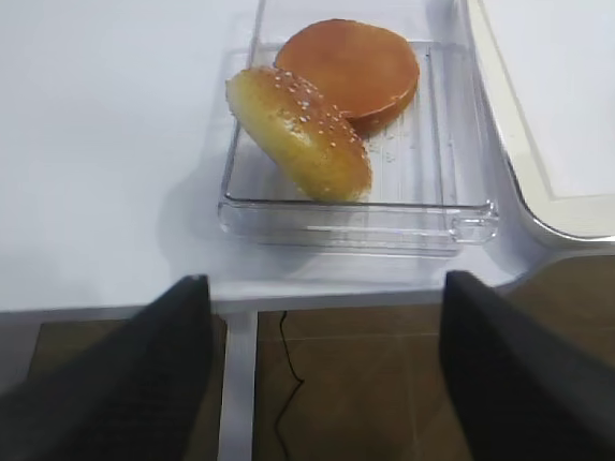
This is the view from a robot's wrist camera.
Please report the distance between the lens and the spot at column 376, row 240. 274 millimetres
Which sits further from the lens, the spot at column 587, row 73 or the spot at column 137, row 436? The spot at column 587, row 73
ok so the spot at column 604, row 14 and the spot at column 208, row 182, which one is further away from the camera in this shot The spot at column 604, row 14
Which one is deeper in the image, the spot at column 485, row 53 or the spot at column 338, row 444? The spot at column 338, row 444
